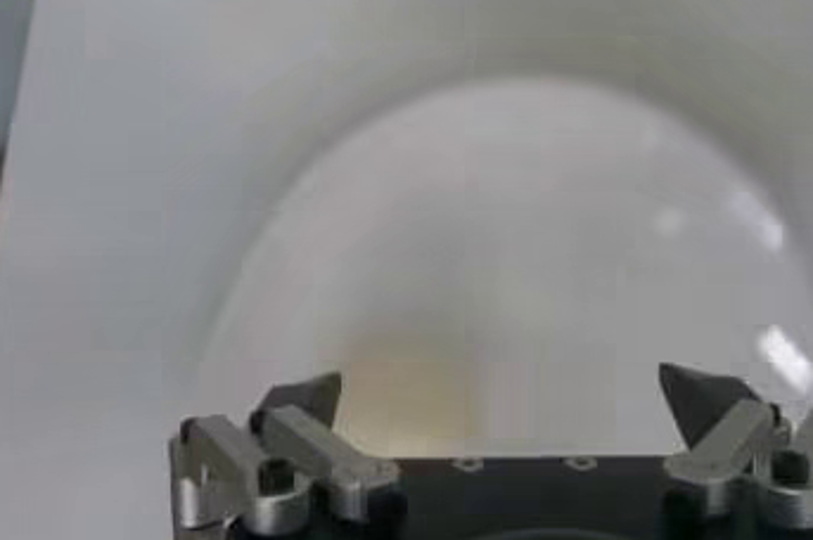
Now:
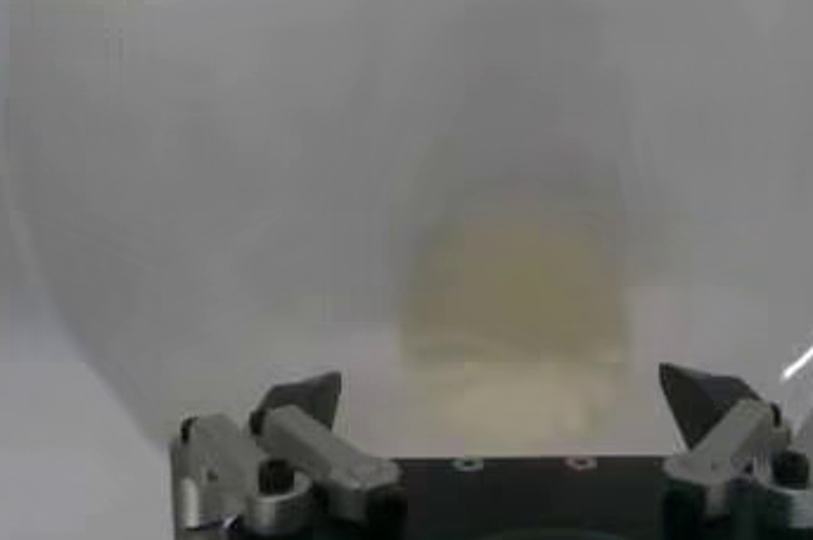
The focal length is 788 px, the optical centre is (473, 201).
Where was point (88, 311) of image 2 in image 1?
hidden
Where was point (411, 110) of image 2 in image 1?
[462, 400]
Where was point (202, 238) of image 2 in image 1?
hidden
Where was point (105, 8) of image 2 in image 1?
[278, 325]
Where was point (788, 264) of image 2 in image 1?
hidden
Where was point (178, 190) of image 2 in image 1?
hidden
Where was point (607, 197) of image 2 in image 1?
hidden
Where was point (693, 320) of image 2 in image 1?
out of view
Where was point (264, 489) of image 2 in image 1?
on the gripper
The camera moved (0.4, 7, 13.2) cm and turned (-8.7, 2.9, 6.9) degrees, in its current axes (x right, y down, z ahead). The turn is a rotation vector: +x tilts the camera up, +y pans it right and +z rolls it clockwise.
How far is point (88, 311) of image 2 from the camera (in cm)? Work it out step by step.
In image 1: hidden, so can't triangulate
Depth ≈ 23.3 cm
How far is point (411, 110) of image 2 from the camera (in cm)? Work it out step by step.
In image 1: (462, 400)
Lens distortion: small
Corrected for the turn = (462, 400) rotated by (8.7, -2.9, -6.9) degrees = (439, 279)
Disparity in y = 279 − 110 = 169 px
Pixels from centre = 279 − 201 = 78 px
Depth = (focal length × move down − pixels from centre × move ahead) ÷ disparity = (788 × 7 − 78 × 13.2) ÷ 169 = (5516 − 1029.6) ÷ 169 = 4486.4 ÷ 169 = 26.5 cm
